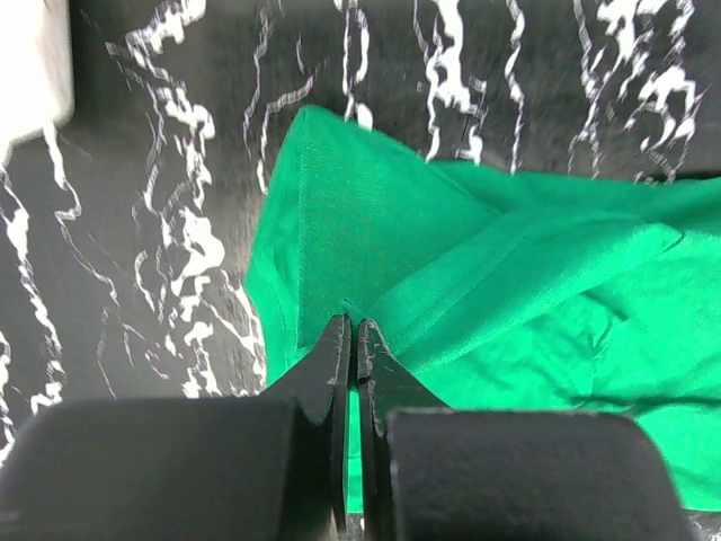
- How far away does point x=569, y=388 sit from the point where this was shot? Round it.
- about 30 centimeters
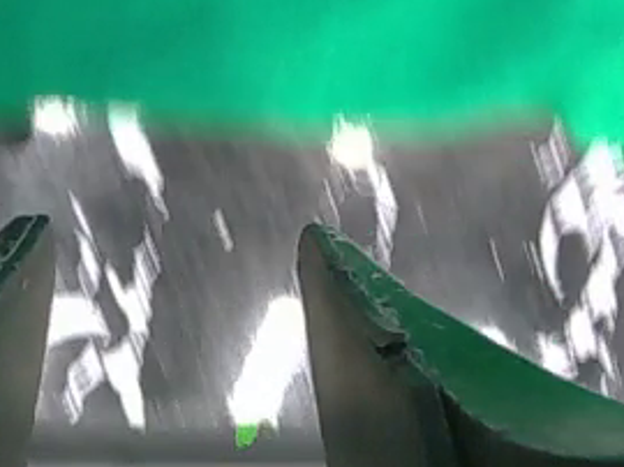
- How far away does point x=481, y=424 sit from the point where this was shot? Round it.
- about 7 centimeters
